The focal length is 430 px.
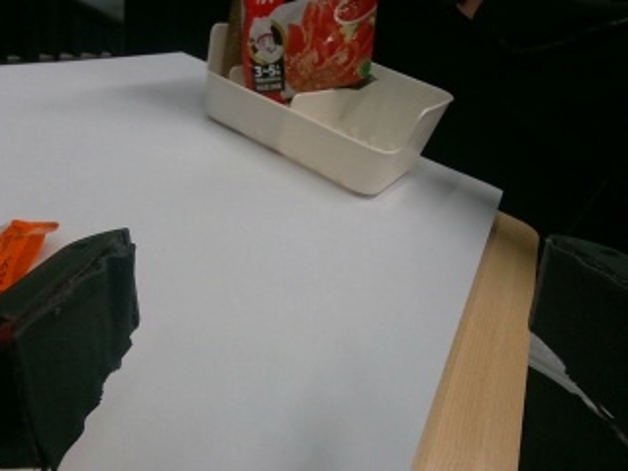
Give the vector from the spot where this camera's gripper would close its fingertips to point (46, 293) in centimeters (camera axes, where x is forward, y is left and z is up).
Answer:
(-5.0, 4.6, -0.1)

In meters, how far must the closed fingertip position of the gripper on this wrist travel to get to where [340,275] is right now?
0.18

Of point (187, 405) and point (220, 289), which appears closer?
point (187, 405)

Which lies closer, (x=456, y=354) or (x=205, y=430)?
(x=205, y=430)

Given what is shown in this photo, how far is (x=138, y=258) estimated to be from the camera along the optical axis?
9.90 inches

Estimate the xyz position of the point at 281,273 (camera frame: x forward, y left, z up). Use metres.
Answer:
(0.278, 0.021, -0.025)

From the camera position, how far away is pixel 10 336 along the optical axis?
55 millimetres

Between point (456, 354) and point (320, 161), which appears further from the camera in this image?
point (320, 161)

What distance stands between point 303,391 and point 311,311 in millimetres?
58

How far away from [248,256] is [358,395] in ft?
0.38

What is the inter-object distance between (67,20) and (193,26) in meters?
1.33

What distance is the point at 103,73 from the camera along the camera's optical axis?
1.587 feet

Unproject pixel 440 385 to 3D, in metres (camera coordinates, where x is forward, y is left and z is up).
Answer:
(0.260, -0.076, -0.091)

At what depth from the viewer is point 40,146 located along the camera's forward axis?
12.61 inches

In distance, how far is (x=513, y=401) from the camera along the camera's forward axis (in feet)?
0.88

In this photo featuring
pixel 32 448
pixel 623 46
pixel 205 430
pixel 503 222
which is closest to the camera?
pixel 32 448

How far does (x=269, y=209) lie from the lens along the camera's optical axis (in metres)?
0.34

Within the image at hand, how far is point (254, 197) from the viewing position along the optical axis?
0.35m

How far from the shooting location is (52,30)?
2.07 meters

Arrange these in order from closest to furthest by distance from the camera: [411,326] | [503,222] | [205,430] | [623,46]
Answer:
[205,430] → [411,326] → [623,46] → [503,222]

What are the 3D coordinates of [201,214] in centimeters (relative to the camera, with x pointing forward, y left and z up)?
(30.7, 8.2, 1.5)

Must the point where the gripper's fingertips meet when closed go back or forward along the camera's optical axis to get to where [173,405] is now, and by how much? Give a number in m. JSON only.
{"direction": "forward", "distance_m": 0.069}

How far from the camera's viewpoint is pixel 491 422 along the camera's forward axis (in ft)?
0.81

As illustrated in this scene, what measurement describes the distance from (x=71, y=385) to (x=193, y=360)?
14.4 centimetres

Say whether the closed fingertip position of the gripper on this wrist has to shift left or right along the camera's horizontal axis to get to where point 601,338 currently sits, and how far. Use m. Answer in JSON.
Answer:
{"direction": "right", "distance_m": 0.045}

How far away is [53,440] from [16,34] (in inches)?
100.55

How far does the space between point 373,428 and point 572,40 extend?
36.5 centimetres
